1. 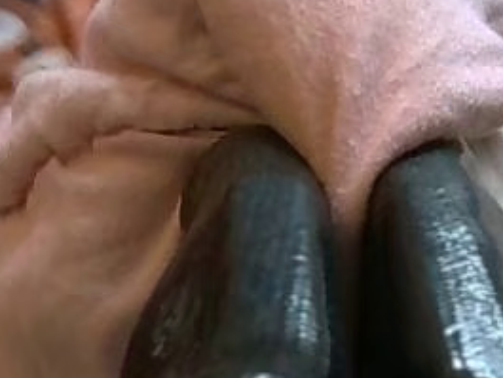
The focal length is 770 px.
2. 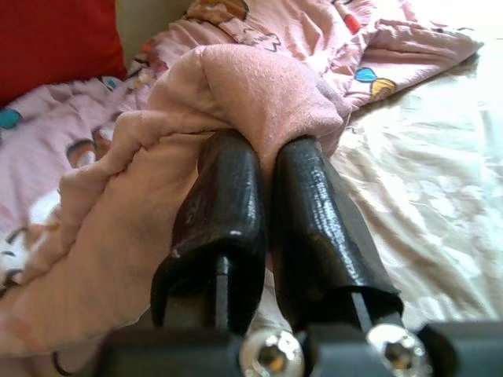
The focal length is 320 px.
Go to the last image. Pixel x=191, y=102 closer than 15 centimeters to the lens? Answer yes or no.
yes
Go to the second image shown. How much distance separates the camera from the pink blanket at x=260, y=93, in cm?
7.7 centimeters
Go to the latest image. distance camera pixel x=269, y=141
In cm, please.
7.2 centimeters
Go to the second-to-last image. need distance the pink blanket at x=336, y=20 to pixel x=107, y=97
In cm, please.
3.7 centimeters
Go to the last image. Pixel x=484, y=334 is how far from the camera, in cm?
5.4 centimeters
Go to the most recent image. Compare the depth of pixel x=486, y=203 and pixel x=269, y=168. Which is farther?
pixel x=486, y=203
